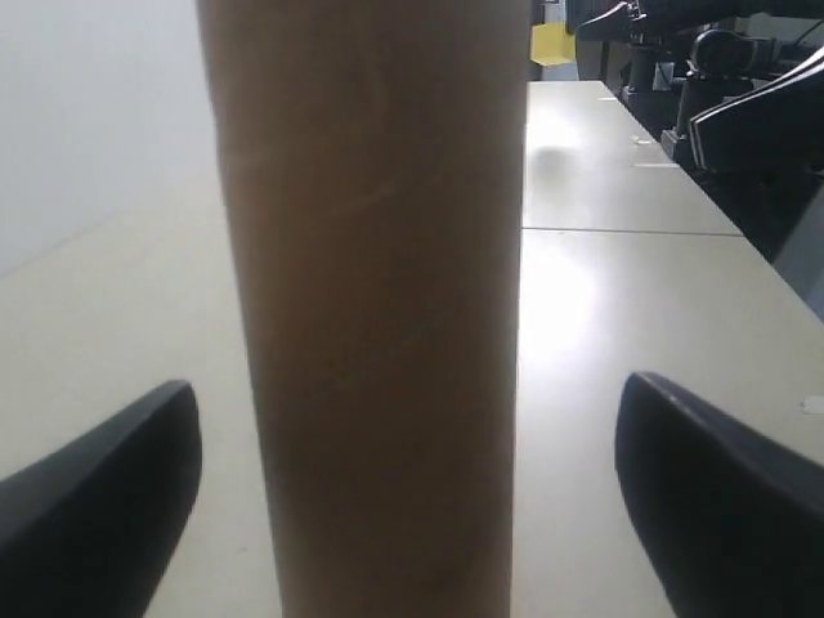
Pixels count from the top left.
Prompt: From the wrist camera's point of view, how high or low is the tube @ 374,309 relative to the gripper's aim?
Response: Up: 39 millimeters.

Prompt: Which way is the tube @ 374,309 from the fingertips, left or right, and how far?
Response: Left: 6 millimeters.

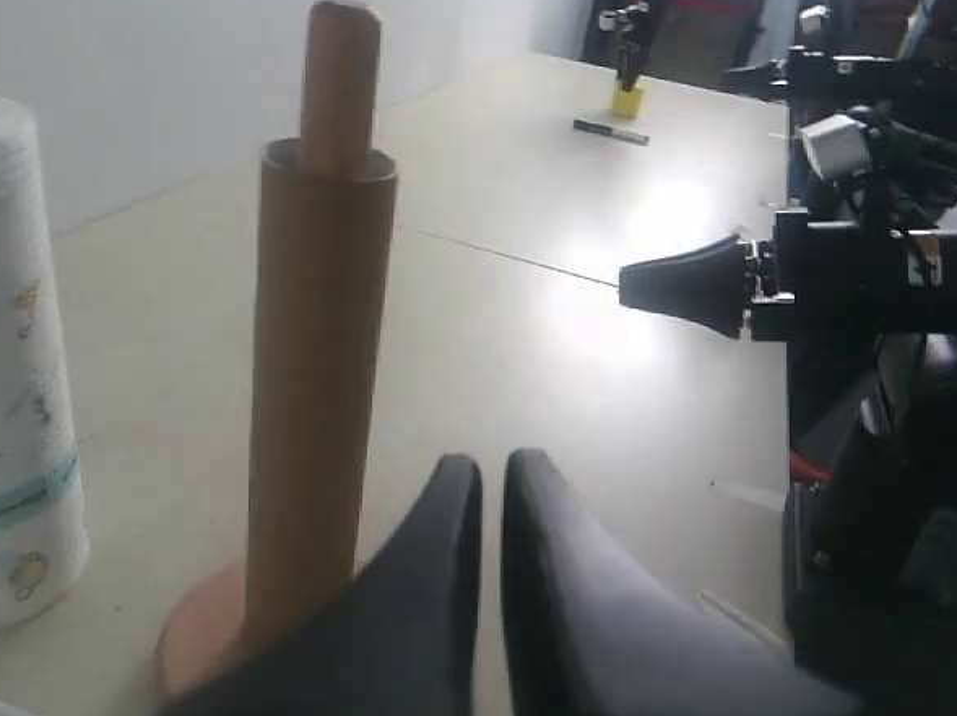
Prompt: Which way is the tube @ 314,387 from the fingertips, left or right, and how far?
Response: Left: 69 millimeters.

